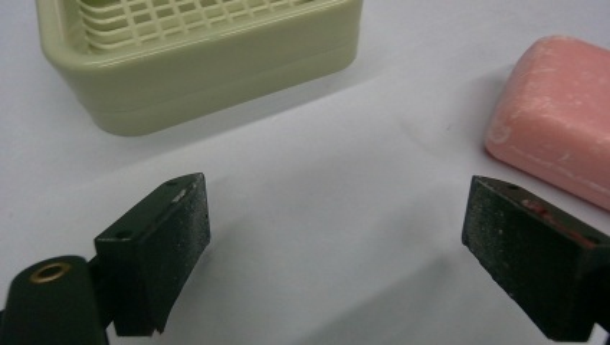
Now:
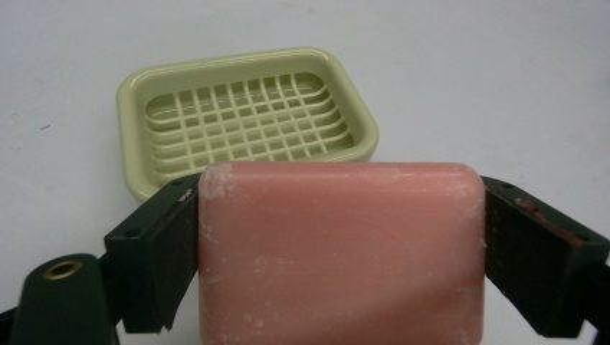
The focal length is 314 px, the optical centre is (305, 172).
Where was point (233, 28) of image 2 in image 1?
out of view
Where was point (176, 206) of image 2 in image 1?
on the gripper
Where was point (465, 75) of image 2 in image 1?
out of view
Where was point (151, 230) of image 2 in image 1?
on the gripper
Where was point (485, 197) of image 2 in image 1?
on the gripper
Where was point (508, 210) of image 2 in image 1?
on the gripper
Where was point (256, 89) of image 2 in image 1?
out of view
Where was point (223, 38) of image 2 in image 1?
out of view
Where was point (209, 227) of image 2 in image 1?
moved
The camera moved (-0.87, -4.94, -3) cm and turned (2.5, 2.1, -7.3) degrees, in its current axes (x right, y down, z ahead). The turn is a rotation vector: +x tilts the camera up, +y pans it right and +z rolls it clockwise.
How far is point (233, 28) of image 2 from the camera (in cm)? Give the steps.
Match in image 1: out of view, so can't triangulate
Depth ≈ 23.7 cm
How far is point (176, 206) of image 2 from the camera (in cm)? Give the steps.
Match in image 1: it moves with the camera, so can't triangulate
Depth ≈ 7.5 cm
